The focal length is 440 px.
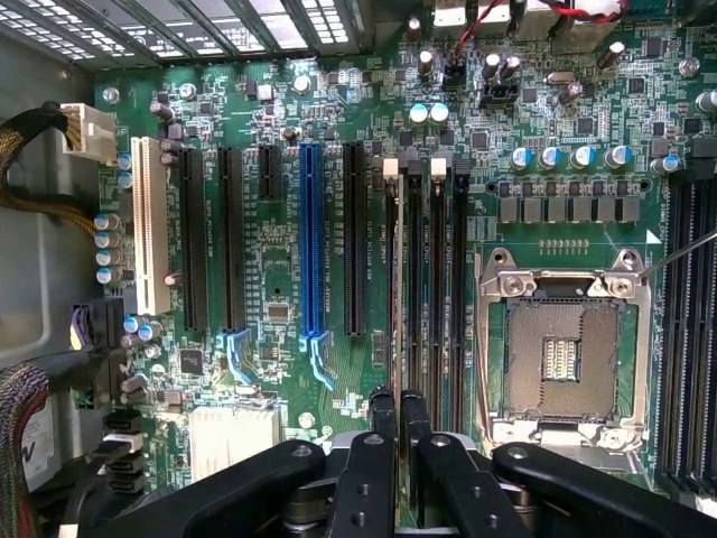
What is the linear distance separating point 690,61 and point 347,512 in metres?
0.225

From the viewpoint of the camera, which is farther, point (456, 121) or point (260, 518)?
point (456, 121)

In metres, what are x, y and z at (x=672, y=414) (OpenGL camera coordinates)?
(0.142, -0.063, -0.196)

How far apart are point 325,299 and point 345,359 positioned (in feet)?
0.102

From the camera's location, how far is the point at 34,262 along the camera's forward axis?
19.9 cm

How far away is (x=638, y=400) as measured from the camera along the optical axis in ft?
0.654

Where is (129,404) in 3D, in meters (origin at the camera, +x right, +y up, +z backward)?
(-0.123, -0.070, -0.236)

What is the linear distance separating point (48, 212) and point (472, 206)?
0.644 feet

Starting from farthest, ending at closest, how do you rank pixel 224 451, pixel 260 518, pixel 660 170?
pixel 224 451 > pixel 660 170 > pixel 260 518

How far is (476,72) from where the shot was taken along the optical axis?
19.9cm

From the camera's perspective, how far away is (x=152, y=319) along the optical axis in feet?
0.754

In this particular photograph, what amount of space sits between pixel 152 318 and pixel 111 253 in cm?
3.9

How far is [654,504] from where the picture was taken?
3.16 inches

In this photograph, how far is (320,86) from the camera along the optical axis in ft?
0.688

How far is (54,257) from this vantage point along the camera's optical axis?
20.9 cm

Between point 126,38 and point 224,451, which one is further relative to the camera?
point 224,451

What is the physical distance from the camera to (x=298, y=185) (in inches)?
8.45

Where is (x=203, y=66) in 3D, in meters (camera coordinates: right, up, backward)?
(-0.076, 0.102, -0.216)

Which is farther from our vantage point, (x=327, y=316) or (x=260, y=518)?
(x=327, y=316)

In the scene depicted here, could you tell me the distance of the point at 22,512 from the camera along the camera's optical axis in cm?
16.4

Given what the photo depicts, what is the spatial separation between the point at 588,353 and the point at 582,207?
6.6cm

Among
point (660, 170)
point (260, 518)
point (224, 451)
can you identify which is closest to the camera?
point (260, 518)

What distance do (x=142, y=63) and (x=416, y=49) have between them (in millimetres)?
133
